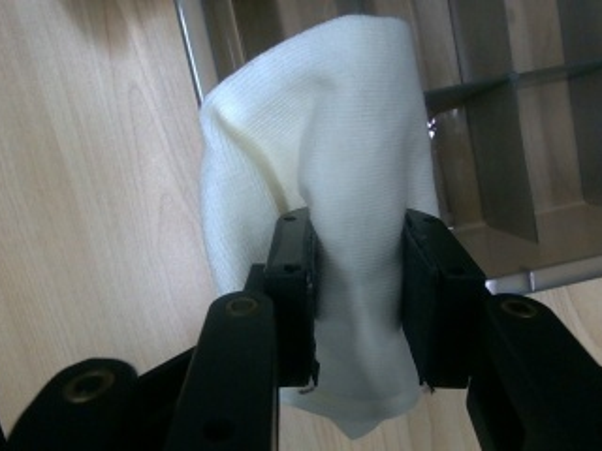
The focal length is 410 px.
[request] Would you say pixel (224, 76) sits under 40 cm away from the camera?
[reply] Yes
